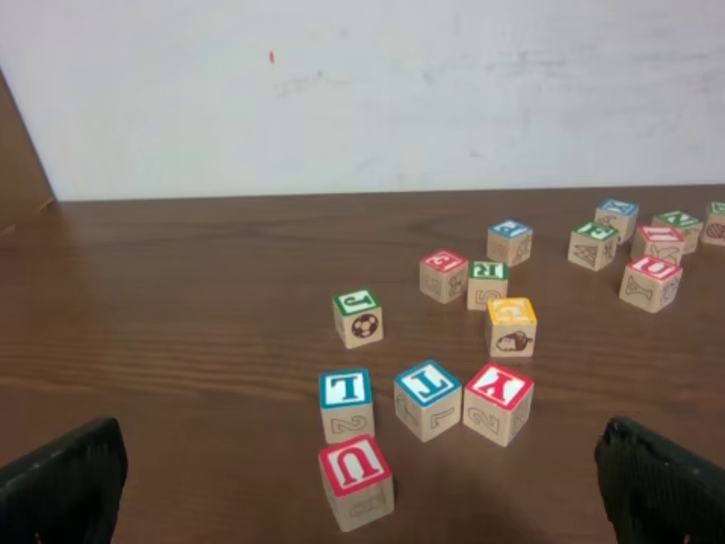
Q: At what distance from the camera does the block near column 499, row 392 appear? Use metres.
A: ~0.281 m.
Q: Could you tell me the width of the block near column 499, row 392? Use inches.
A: ~1.6 in.
